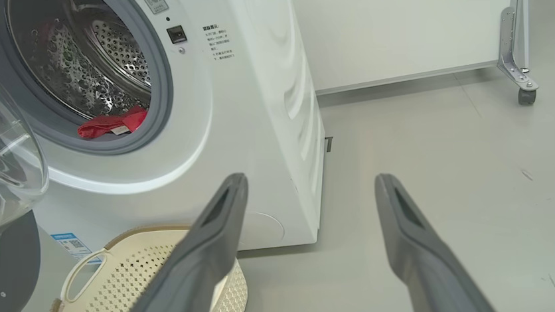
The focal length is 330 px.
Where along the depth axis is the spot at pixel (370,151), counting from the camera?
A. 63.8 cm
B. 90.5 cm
B
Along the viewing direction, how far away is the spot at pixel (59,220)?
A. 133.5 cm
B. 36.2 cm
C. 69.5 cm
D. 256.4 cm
C
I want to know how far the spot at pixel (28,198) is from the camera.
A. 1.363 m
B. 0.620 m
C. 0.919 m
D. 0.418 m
D
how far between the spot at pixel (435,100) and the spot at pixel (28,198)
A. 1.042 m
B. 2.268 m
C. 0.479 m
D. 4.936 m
A
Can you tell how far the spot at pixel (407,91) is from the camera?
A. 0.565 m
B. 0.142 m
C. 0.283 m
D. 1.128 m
D
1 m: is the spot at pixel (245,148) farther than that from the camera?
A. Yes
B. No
B
